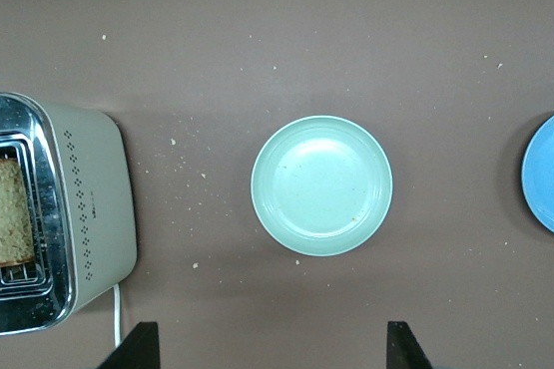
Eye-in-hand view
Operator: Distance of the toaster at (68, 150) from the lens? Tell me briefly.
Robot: Estimated at 41.0 centimetres.
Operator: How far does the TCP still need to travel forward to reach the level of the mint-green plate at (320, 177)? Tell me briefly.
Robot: About 40.0 centimetres.
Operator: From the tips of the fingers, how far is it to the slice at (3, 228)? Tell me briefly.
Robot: 35.2 centimetres in a straight line.
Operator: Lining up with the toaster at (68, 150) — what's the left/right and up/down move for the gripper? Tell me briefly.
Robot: Move 23.6 centimetres left and 7.6 centimetres up to align with the toaster at (68, 150).
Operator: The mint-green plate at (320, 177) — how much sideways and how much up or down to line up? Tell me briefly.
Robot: Adjust 4.2 centimetres right and 3.7 centimetres up.
